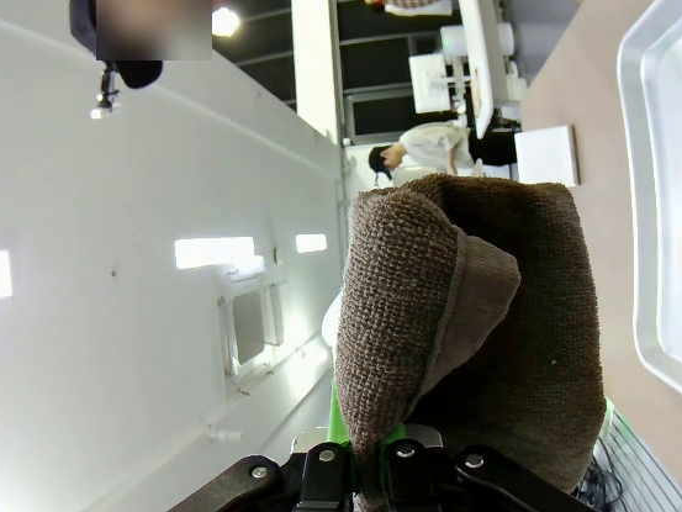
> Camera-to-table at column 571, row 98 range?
Measured from the camera, the table at column 571, row 98 is 68 centimeters away.
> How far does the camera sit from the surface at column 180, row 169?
The z-distance from the camera to the surface at column 180, row 169 is 272 centimeters.
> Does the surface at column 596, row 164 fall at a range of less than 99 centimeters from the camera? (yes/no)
yes
